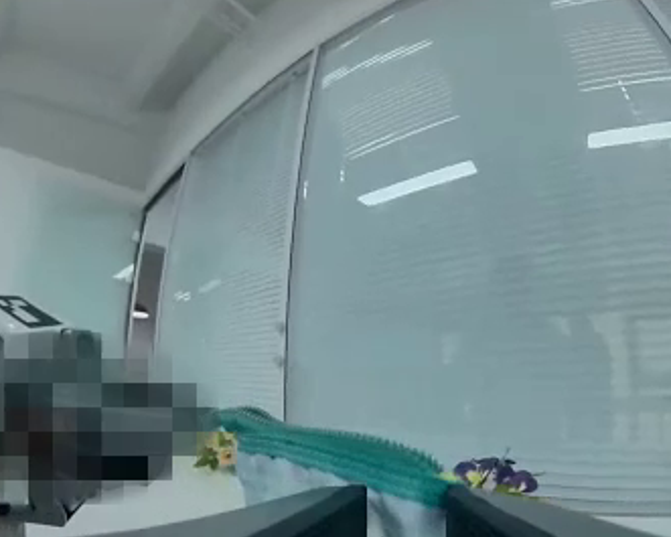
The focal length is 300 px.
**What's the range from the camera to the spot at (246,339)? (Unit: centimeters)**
Approximately 97.4 cm

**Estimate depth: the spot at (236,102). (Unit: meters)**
Approximately 1.597 m

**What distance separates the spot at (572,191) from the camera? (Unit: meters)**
Approximately 0.468 m

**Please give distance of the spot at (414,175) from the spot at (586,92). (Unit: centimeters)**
Approximately 42.7 cm

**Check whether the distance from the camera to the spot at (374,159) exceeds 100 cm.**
No

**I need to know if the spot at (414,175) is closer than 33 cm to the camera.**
No

